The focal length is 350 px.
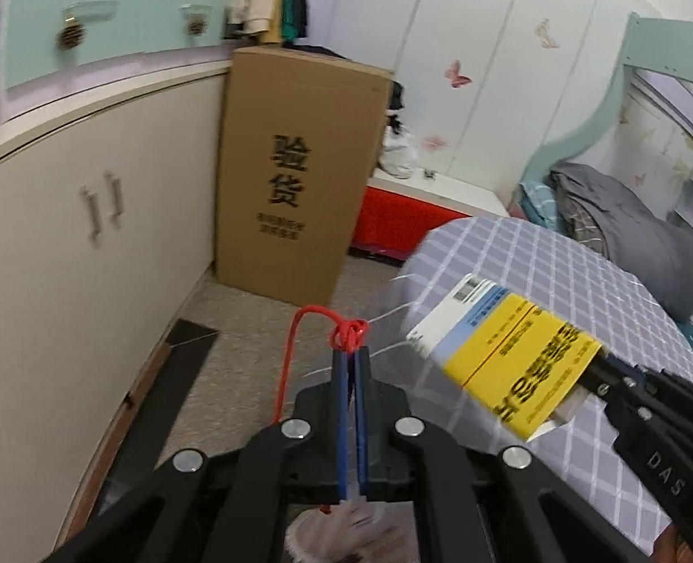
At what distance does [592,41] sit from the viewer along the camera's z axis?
3.315 ft

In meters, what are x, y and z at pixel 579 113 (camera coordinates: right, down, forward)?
(1.140, -0.811, 1.255)

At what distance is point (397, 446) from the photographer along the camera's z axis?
7.2 centimetres

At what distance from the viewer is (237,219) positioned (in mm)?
1052

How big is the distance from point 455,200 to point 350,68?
2.556 ft

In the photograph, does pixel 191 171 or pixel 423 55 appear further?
pixel 423 55

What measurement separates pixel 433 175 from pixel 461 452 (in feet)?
5.042

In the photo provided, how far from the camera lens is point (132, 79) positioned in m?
0.519

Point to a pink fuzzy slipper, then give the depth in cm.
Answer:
[343, 537], 27.3 cm

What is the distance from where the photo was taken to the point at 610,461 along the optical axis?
0.189 m

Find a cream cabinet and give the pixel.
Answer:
(40, 257)

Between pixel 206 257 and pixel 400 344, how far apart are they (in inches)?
39.54

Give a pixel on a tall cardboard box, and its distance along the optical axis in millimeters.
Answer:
(292,167), 924 millimeters

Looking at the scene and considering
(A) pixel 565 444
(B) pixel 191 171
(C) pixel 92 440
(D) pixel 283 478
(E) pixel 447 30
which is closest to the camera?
(D) pixel 283 478

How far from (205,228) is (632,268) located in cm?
153.5

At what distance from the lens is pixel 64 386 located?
1.540 feet

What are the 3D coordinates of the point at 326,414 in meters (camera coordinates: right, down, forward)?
(-0.005, 0.034, 0.085)

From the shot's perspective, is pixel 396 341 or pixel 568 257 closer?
pixel 396 341

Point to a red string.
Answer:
(290,346)

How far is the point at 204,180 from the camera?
90.9 cm

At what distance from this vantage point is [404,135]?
133.3 centimetres
